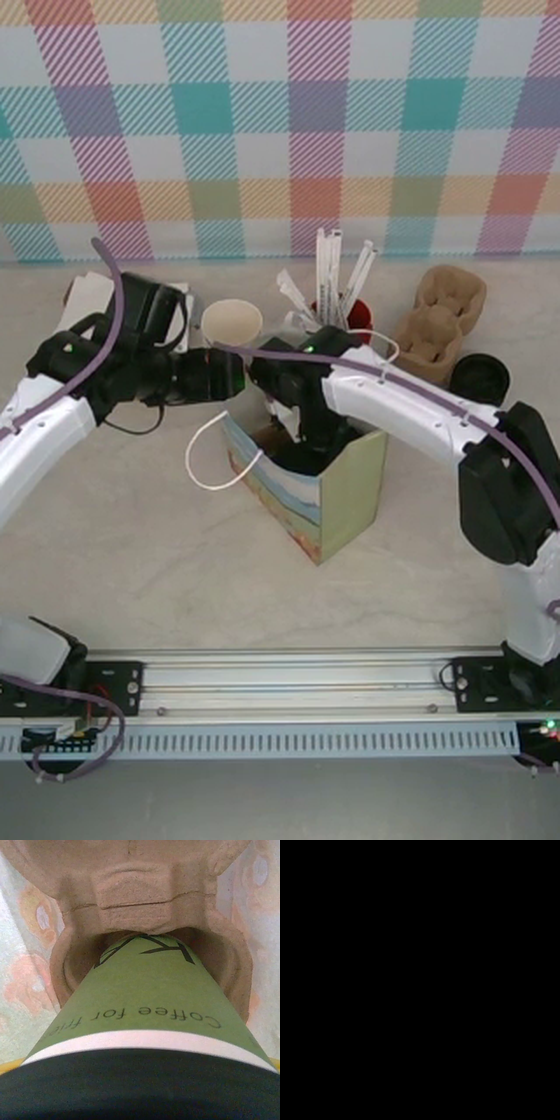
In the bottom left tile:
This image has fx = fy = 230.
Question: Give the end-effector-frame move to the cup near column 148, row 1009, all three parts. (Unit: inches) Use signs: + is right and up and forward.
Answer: 0.0, 1.4, -0.4

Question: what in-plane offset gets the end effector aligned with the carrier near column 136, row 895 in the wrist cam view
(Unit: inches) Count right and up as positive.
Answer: -0.1, 2.4

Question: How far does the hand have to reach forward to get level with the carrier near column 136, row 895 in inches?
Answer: 1.6

